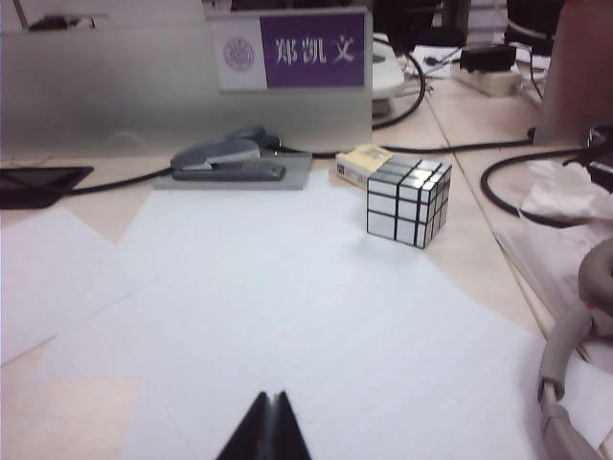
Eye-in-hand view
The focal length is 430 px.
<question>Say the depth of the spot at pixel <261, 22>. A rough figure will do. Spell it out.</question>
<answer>Twenty inches</answer>
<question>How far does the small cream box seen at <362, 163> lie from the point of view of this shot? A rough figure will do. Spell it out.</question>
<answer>Nineteen inches</answer>
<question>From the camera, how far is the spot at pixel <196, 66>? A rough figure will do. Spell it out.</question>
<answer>Twenty-one inches</answer>
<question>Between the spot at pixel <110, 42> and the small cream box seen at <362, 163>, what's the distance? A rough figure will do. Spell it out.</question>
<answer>Fourteen inches</answer>
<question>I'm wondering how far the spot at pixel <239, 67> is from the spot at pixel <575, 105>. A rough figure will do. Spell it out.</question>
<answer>Sixteen inches</answer>
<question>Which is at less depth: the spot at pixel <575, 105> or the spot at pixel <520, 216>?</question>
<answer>The spot at pixel <520, 216></answer>
